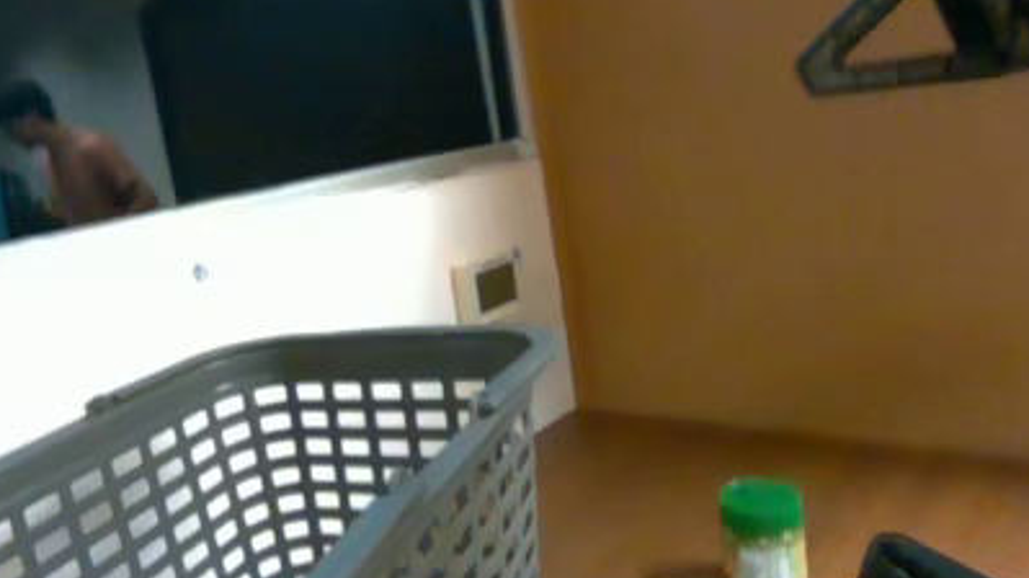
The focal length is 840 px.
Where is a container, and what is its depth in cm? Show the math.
Location: (762, 504)
Opposite edges: (725, 542), (802, 537)
Span in the image = sqrt((802 - 725)^2 + (542 - 537)^2) = 77 px
True span ≈ 6.1 cm
Depth = focal length * true span / span in the image = 840 * 6.1 / 77 = 66.5 cm
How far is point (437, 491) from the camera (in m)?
0.37
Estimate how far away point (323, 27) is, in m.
0.95
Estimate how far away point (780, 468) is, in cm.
93.9
